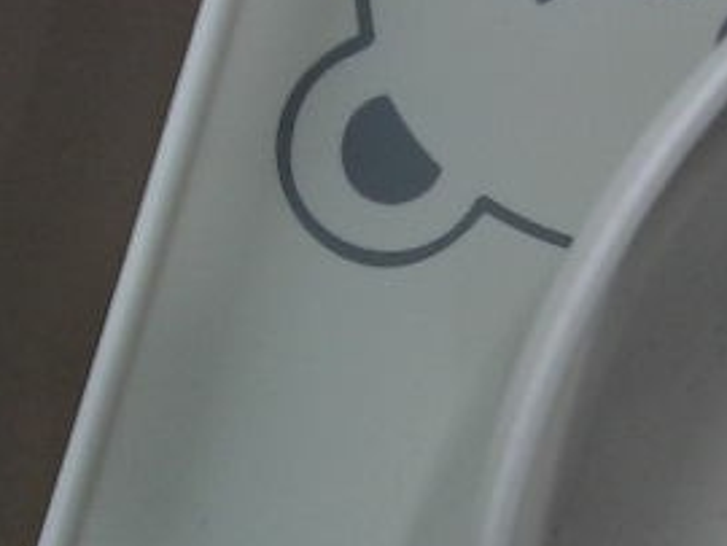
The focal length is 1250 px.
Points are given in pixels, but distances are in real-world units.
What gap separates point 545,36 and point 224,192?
5.6cm

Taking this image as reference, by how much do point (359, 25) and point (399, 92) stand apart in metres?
0.01

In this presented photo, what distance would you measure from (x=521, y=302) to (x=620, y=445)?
1.37 inches

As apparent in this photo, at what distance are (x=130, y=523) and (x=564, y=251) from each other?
0.265 feet

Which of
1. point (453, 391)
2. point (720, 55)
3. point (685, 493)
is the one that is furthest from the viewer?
point (453, 391)

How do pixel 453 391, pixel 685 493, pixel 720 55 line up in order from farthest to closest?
pixel 453 391 → pixel 685 493 → pixel 720 55

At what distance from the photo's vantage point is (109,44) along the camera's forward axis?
175mm

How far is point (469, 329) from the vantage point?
7.95 inches

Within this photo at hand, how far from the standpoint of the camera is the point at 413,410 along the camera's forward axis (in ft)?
0.66

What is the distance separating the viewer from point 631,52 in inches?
7.80

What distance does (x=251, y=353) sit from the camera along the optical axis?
191 mm

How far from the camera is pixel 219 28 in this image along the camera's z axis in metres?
0.17

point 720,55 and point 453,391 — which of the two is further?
point 453,391

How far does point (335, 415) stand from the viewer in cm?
19.8

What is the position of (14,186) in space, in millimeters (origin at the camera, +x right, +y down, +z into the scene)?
(-49, -12, 176)

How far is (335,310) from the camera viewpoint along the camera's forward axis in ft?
0.64

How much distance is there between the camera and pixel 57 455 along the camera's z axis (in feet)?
0.62

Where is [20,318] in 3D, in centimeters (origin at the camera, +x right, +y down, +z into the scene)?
(-4.9, 0.7, 18.1)

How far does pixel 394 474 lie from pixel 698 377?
0.05 metres

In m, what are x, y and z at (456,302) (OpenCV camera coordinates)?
(0.015, 0.005, 0.200)

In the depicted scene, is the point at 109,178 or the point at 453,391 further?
the point at 453,391

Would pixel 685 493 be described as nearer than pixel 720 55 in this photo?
No
